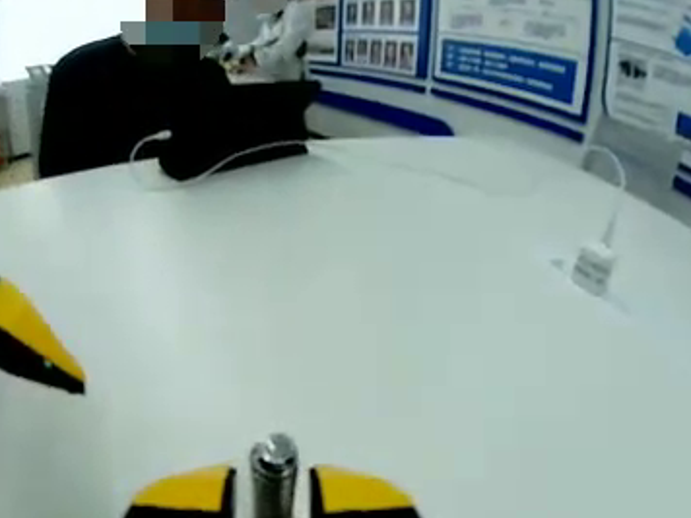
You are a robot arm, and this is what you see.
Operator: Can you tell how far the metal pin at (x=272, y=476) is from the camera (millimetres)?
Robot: I'd estimate 106 mm.
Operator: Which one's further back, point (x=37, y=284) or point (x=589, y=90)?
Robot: Farther: point (x=589, y=90)
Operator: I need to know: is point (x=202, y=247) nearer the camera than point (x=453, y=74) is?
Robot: Yes.
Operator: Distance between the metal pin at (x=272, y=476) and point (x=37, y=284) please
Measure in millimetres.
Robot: Looks like 269 mm.
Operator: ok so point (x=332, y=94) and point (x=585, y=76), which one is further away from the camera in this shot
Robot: Point (x=332, y=94) is the more distant one.
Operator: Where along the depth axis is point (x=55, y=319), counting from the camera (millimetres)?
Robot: Point (x=55, y=319) sits about 222 mm away.
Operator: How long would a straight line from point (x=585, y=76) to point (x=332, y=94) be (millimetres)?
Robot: approx 2447 mm
